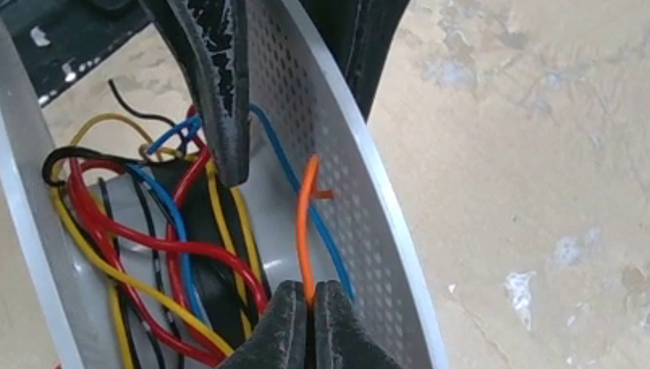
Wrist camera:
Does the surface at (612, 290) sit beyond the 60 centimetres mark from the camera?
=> Nope
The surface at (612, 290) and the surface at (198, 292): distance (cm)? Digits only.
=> 25.0
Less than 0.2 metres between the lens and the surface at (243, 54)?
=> Yep
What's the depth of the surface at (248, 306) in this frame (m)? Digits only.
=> 0.175
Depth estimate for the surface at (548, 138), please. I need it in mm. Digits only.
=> 395
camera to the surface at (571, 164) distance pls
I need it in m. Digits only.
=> 0.388
